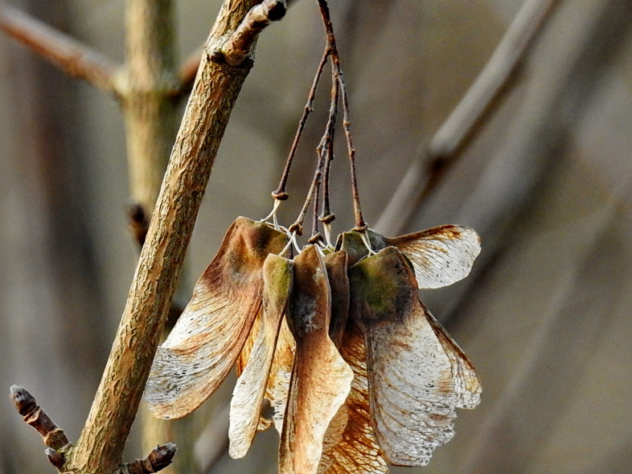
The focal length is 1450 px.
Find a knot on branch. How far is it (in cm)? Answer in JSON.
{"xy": [40, 424], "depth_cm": 24.0}
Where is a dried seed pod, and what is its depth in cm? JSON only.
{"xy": [214, 322], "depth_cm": 25.0}
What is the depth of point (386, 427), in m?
0.238
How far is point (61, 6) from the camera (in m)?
0.446
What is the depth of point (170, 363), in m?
0.246
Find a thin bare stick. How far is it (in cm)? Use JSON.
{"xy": [132, 347], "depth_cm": 23.8}
